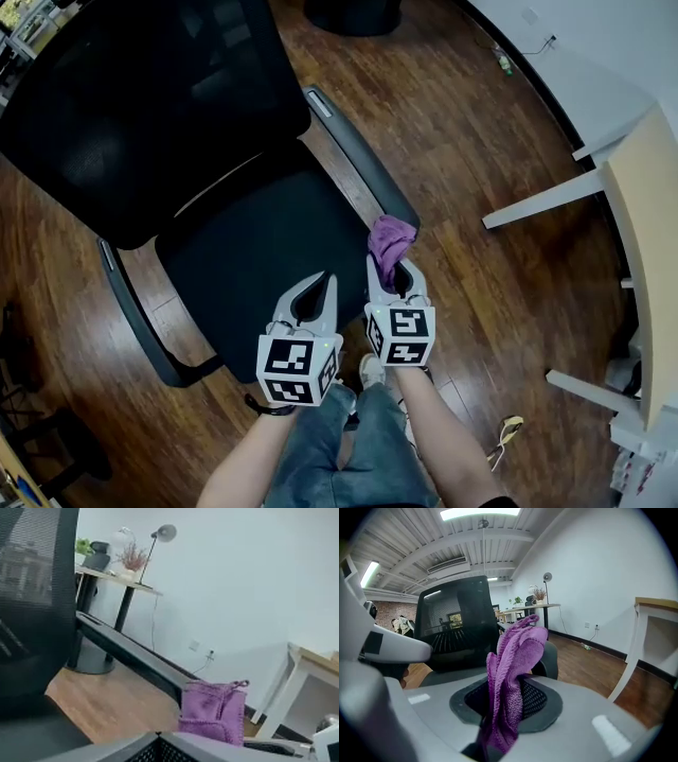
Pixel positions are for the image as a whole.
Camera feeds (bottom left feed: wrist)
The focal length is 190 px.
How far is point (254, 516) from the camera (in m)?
1.461
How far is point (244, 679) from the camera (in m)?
1.593
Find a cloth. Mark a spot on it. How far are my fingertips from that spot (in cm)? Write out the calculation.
Where the fingertips would meet: at (166, 729), depth ≈ 11.0 cm
Cloth: at (214, 709), depth ≈ 18.1 cm
Ahead = object depth - fingertip depth = 18.1 - 11.0 = 7.1 cm
Right of the fingertips ≈ 5.4 cm
Down from the fingertips ≈ 1.5 cm
Distance = sqrt(ahead^2 + right^2 + down^2) = sqrt(7.1^2 + 5.4^2 + 1.5^2) = 9.0 cm
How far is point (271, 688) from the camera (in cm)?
146.1
